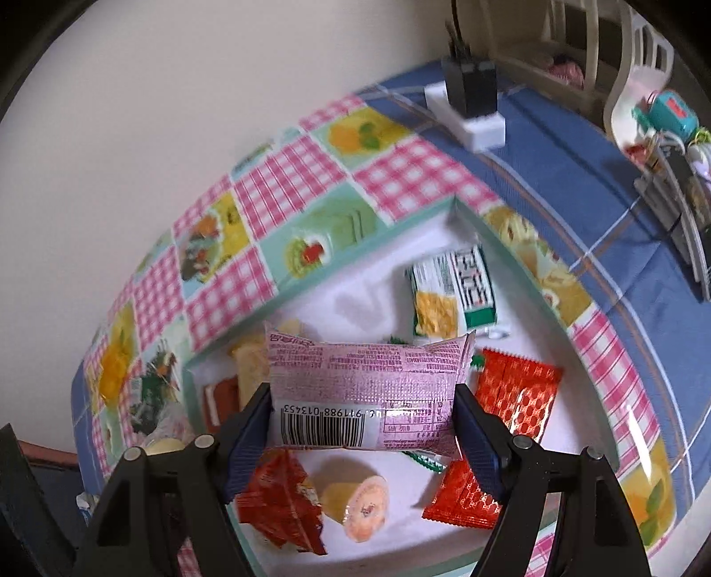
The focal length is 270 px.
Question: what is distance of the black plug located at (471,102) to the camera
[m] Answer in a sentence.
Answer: From the viewpoint of this photo, the black plug located at (471,102) is 0.184 m away.

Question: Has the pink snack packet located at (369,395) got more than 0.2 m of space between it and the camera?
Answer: no

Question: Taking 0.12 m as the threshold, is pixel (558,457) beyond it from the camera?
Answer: no

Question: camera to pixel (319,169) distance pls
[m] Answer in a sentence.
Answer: The z-distance from the camera to pixel (319,169) is 0.283 m.

